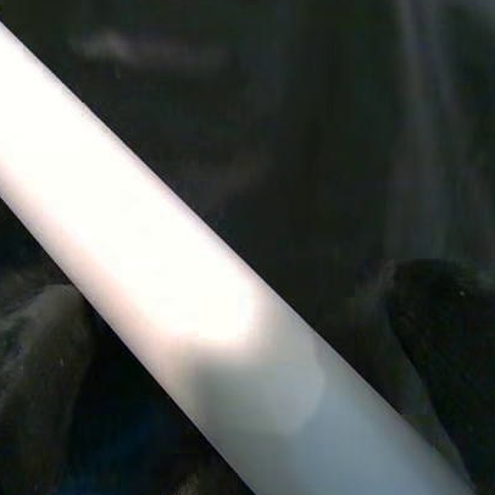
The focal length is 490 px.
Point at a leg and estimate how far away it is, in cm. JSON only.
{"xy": [173, 301], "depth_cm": 8.9}
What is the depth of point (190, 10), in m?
0.177
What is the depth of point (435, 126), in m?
0.159
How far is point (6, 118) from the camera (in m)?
0.106
